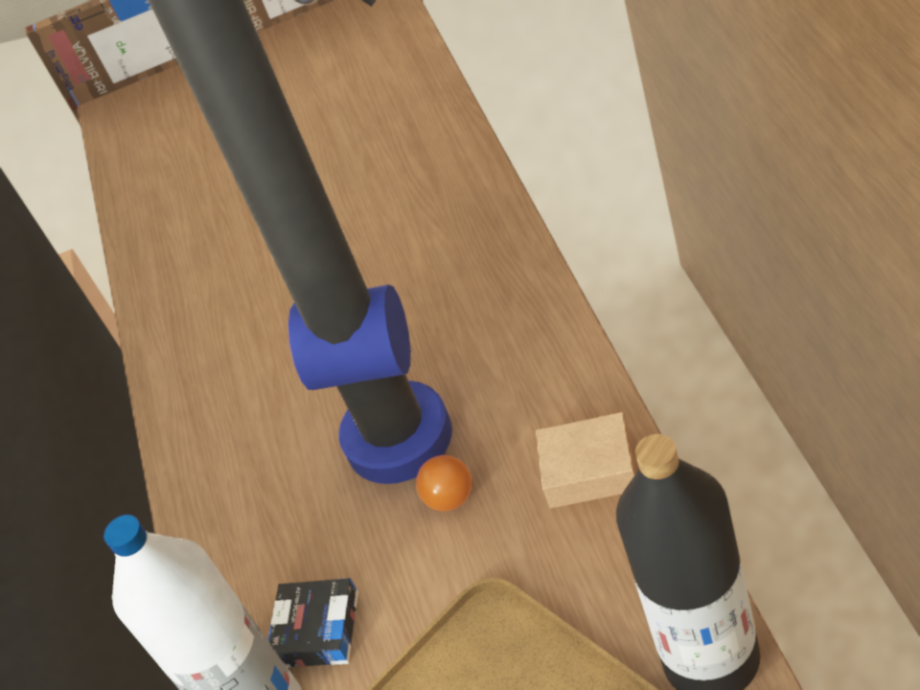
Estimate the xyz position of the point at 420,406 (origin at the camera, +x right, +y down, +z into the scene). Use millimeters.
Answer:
(-43, 66, 1516)

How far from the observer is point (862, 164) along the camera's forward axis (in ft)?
5.07

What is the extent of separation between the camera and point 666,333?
2.67m

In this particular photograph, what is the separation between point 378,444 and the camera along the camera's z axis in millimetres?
1490

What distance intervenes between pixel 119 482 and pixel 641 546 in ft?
4.01

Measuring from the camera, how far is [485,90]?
331.3 cm

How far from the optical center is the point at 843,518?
7.583 feet

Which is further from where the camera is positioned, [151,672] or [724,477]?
[724,477]

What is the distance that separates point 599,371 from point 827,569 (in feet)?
2.99

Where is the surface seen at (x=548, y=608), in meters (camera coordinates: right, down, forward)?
(0.084, 0.251, 1.352)

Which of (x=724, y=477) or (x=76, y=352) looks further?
(x=724, y=477)

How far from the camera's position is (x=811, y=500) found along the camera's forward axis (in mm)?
2351

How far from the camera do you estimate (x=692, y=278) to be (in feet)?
8.93

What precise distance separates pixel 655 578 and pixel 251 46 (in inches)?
21.11

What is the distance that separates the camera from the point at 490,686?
130.9 cm

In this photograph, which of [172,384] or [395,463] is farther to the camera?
[172,384]

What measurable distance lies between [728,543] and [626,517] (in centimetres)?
8.4
